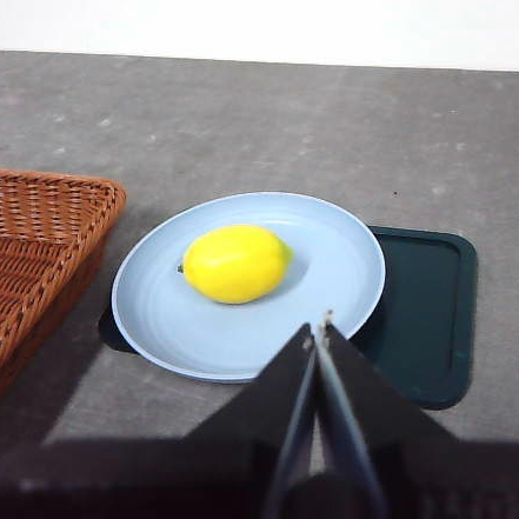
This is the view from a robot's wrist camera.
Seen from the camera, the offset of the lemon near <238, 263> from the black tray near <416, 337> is 123mm to the left, 52mm up and 6mm back.
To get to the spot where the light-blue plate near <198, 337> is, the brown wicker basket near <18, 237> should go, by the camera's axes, 180mm to the right, 70mm down and 98mm back.
